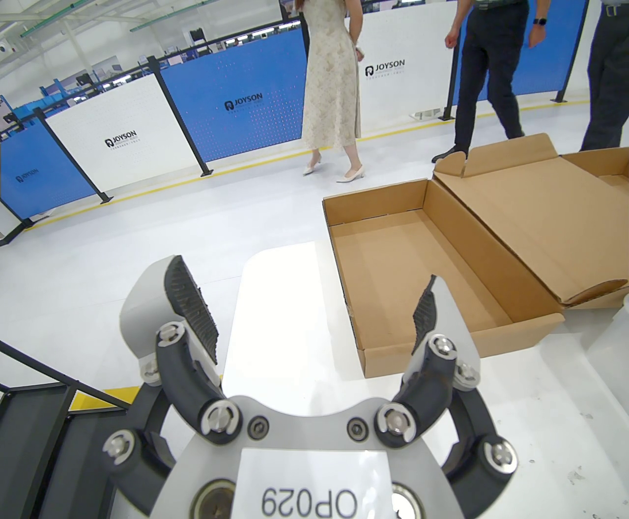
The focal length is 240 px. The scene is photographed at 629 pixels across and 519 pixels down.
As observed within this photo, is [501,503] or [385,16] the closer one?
[501,503]

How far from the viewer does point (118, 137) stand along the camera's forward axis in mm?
2350

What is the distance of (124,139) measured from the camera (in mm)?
2374

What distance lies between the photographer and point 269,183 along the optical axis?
222.7 centimetres

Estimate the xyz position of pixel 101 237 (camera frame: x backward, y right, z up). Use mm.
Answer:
(-2154, -1937, 253)

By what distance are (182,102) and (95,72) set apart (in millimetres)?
1986

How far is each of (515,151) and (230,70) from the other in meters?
2.58

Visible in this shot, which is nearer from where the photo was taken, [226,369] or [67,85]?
[226,369]

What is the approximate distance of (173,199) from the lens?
7.830ft

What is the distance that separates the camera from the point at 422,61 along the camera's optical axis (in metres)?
2.22

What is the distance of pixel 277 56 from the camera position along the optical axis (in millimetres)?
2097

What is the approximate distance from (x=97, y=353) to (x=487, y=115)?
155.57 inches

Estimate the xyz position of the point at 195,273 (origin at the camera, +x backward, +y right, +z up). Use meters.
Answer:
(-1.544, -0.720, -0.062)

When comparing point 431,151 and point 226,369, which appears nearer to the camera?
point 226,369

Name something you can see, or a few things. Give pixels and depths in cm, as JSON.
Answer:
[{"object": "cardboard box", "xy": [416, 276], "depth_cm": 36.9}]

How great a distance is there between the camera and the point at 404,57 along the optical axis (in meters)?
2.19

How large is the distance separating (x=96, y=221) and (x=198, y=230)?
1.50 m

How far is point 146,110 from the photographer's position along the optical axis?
2.23 meters
